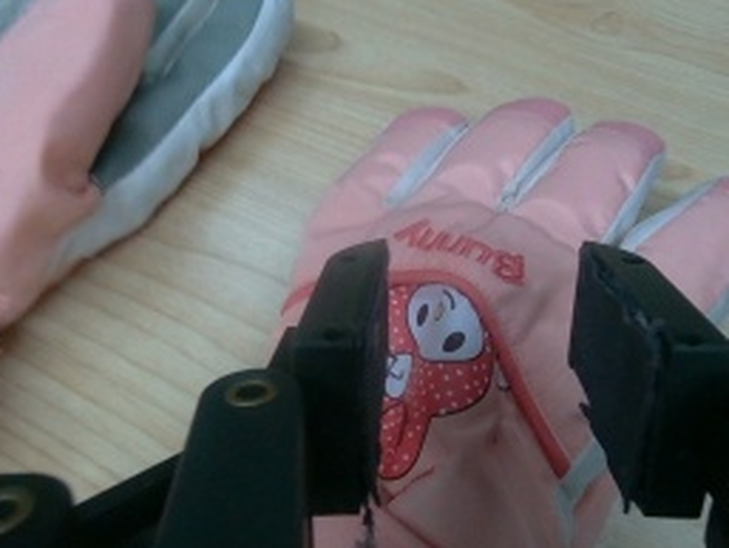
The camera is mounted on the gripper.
As far as I can tell, the point at (497, 384) is 126mm from the camera.
Measured in 3D, the distance from the point at (29, 421) to the point at (21, 370) is 15mm.
The distance between the lens and the point at (21, 370) is 178mm.
Comparing the point at (333, 339) with the point at (625, 222), the nearer to the camera is the point at (333, 339).
The distance from the camera to the point at (126, 279) is 189mm.
